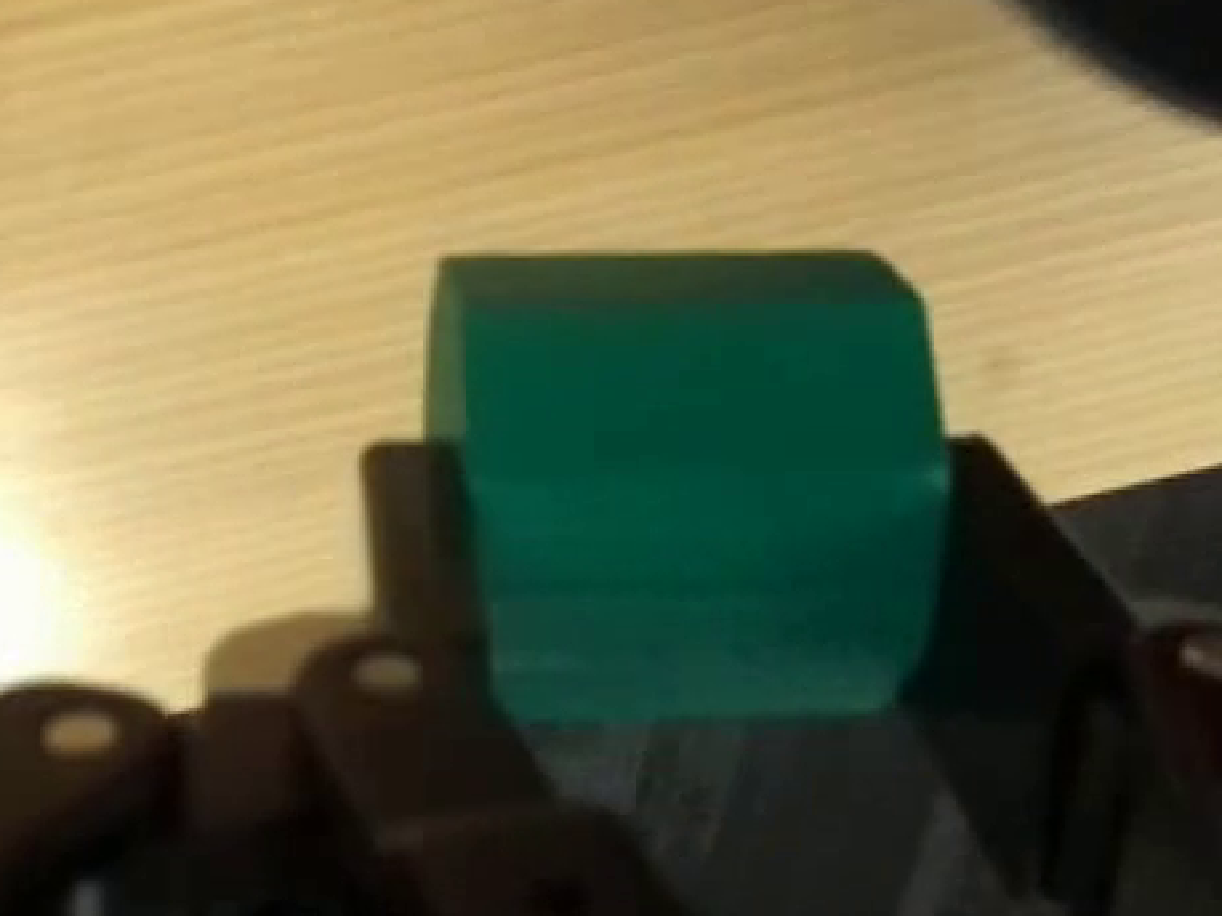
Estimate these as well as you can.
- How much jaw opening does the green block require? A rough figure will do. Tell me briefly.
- The breadth of the green block is about 4 centimeters.
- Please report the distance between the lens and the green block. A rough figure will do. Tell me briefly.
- In this image, the depth of the green block is roughly 15 centimeters.
